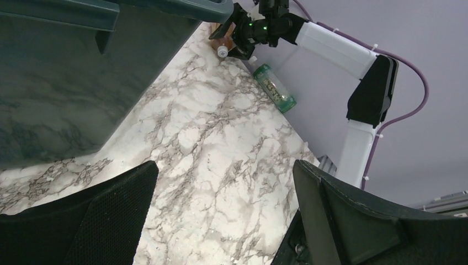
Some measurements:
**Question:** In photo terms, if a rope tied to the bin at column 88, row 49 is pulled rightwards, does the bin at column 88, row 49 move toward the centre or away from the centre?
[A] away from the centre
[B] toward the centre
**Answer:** [B]

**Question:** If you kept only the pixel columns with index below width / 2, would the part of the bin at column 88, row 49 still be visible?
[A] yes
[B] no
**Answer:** [A]

